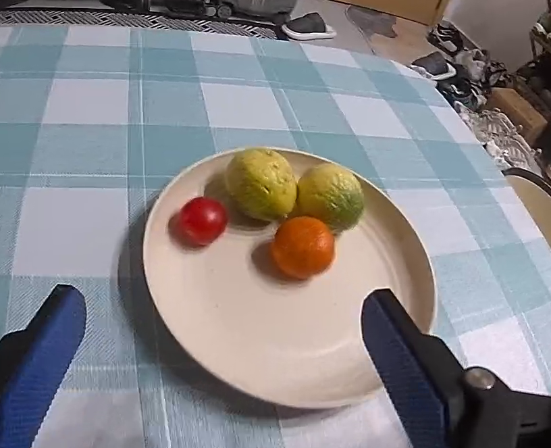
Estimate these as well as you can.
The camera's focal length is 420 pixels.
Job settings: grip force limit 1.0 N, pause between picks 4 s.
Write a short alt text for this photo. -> Four round, fruit-like items on a cream plate, seen between a gripper's fingers.
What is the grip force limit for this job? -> 1.0 N
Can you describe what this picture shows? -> A cream plate holding two yellow-green fruits, a small red item and an orange one sits on a checked tablecloth, with dark gripper fingers at the bottom edge.
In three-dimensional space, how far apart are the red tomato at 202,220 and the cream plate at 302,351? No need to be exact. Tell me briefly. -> Around 11 cm.
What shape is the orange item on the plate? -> It is round, like a ball.
